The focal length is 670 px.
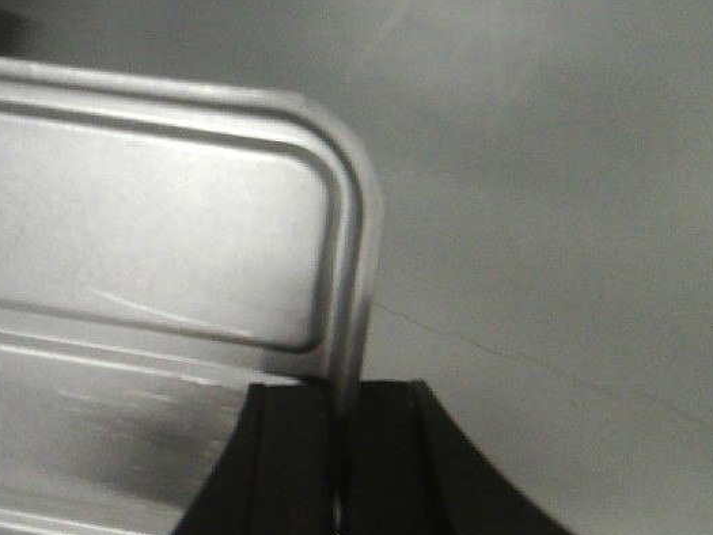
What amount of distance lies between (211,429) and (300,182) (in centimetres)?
5.4

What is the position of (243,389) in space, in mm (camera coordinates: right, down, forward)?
(-22, 23, 129)

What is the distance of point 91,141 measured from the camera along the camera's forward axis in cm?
11.9

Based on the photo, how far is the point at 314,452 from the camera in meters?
0.10

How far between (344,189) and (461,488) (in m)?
0.05

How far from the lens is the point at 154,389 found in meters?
0.13

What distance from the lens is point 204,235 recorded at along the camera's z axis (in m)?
0.12

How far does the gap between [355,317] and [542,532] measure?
0.172 ft

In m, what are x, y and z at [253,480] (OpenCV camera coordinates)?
(-0.014, 0.028, 0.090)

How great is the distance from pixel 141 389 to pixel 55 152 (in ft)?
0.16

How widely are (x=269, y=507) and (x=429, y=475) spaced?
22 millimetres

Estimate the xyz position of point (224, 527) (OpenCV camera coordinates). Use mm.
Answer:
(-15, 30, 80)

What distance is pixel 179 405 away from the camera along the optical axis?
0.13 m

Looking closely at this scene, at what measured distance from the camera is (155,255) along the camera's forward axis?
12.3cm

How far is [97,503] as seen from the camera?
0.15 metres

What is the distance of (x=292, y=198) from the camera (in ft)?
0.39

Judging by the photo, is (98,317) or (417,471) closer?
(417,471)

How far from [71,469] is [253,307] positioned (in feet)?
0.19

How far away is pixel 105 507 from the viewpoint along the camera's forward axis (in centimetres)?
14.8

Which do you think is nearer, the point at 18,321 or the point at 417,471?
the point at 417,471
